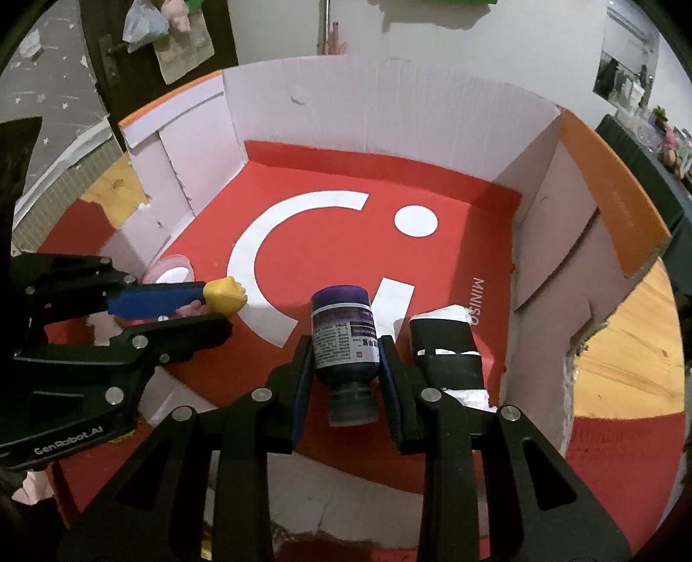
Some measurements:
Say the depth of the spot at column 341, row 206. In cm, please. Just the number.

17.4

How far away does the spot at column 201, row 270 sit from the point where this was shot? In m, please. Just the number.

0.150

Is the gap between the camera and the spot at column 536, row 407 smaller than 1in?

No

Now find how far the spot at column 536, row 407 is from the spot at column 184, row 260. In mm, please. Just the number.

195

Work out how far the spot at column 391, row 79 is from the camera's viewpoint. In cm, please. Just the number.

12.2

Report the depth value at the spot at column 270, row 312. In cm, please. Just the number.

13.3

